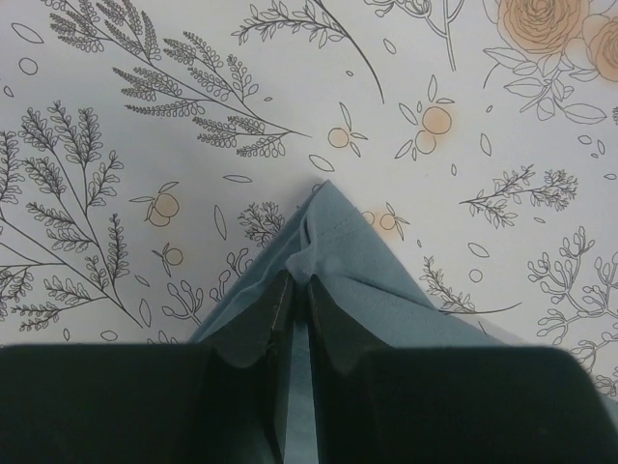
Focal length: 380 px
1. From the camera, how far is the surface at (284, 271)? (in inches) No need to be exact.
6
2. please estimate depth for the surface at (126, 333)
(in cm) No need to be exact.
15
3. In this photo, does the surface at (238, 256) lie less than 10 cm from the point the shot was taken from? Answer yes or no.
No.
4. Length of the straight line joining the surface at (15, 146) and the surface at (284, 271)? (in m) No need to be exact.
0.11
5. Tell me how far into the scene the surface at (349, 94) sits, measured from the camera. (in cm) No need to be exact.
15
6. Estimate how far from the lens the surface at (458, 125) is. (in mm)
158
